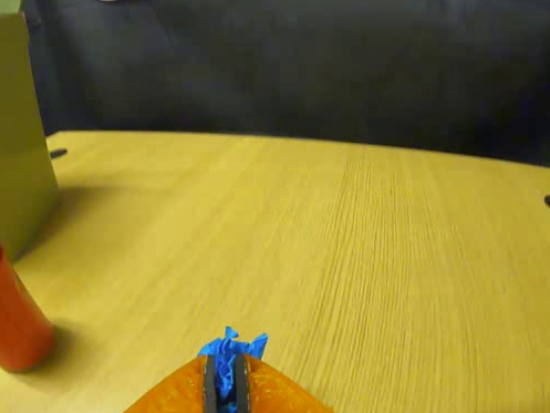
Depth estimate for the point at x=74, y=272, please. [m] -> 0.279 meters
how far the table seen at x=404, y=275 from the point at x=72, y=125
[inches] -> 36.3 inches
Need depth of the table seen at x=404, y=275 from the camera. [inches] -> 10.8 inches
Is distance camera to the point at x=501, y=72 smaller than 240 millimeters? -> nope
